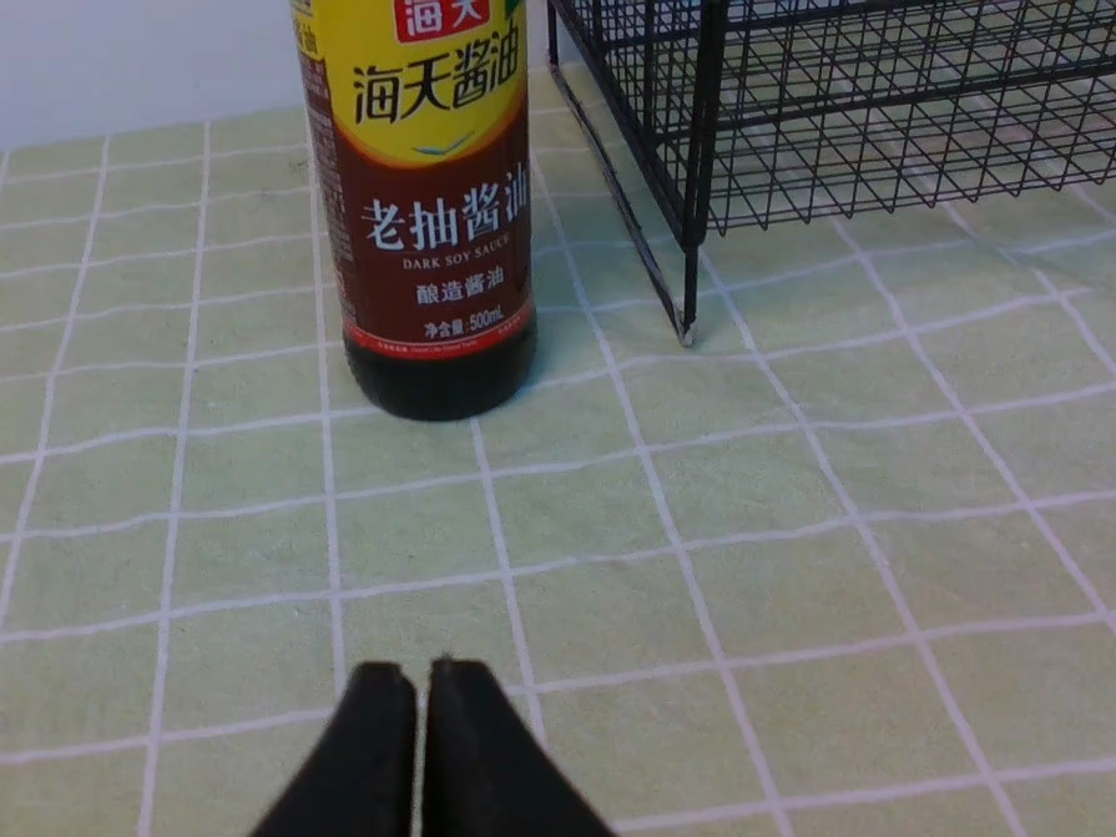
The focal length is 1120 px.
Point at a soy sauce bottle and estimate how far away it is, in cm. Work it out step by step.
Location: (435, 251)
Opposite edges: (324, 212), (530, 205)
Span in pixels = √((530 − 324)² + (212 − 205)²) = 206 px
Physical span ≈ 6.0 cm
Distance = focal length × physical span ÷ span in pixels = 1120 × 6.0 ÷ 206 = 32.6 cm
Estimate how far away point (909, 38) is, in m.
0.558
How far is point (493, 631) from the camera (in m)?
0.296
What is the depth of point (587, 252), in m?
0.431
